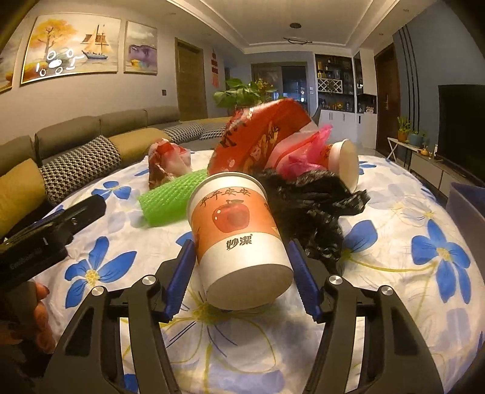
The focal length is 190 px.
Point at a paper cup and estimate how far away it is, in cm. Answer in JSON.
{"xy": [245, 267], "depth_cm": 8.4}
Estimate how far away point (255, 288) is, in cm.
9.5
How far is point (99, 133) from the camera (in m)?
1.22
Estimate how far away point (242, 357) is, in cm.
7.6
